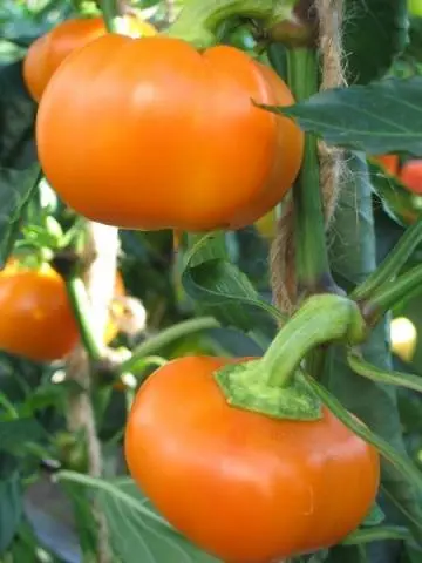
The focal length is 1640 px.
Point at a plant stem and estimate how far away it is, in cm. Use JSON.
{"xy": [308, 187], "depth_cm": 44.1}
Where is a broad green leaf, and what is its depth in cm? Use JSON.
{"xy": [224, 287], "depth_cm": 46.2}
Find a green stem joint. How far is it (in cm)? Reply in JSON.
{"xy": [287, 357], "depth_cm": 42.5}
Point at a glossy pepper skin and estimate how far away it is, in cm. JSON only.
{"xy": [165, 135], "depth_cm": 40.5}
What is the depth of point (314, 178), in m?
0.442
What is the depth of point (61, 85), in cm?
41.6
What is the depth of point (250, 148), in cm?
40.8
